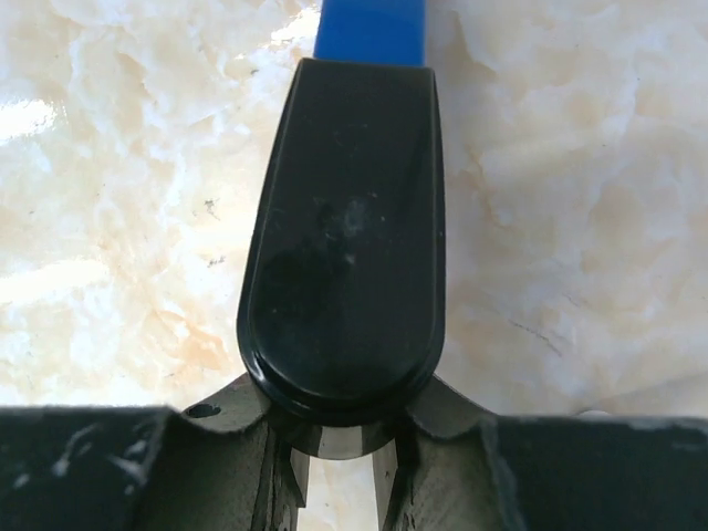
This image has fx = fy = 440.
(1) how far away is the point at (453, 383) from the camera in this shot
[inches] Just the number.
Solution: 6.7
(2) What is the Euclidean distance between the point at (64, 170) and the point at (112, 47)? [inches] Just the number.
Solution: 2.2
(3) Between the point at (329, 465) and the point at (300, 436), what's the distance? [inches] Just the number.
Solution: 4.6
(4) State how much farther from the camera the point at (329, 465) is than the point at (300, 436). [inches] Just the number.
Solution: 4.1
